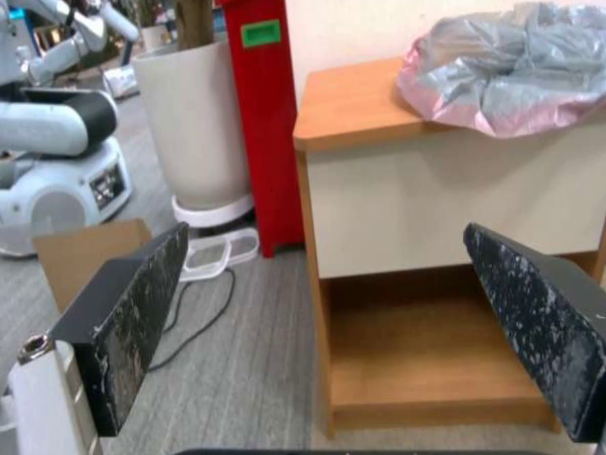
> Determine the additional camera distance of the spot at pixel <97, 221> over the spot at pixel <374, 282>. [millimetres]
553
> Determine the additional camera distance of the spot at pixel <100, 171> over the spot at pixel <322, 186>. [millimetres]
937
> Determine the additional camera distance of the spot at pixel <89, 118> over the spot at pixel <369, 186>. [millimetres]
853
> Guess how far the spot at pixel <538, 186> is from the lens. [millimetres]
407
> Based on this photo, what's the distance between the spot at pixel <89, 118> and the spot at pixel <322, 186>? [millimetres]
1237
